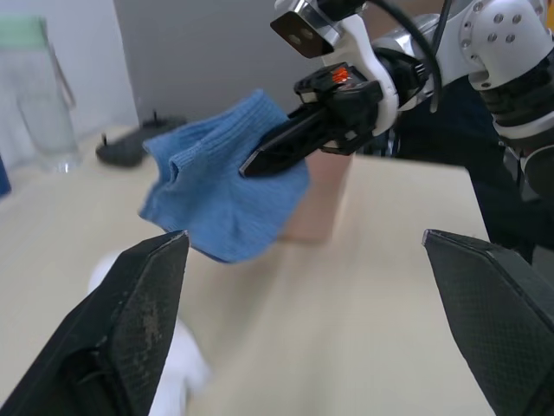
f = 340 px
Question: What is the true 3D distance from the spot at pixel [144, 315] to the spot at pixel [238, 221]?
Answer: 16.8 centimetres

Question: Could you estimate how far the spot at pixel [299, 288] is from the camera?
Answer: 36.7 centimetres

Question: Estimate the true distance between the spot at pixel [299, 288] and the spot at pixel [268, 346].
Answer: 7.8 centimetres

Question: Please tell me whether the spot at pixel [153, 345] or the spot at pixel [238, 221] is farther from the camera.
Answer: the spot at pixel [238, 221]

